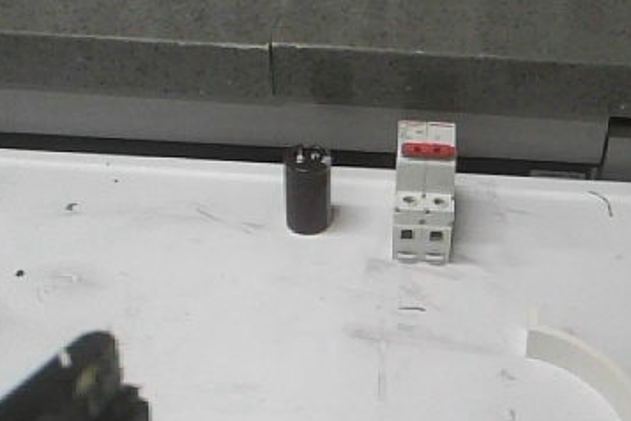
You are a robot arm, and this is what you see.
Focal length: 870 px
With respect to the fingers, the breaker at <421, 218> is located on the right.
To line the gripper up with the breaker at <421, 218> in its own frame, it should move 0.8 inches right and 5.8 inches down.
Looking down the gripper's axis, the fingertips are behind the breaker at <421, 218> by 14.5 inches.
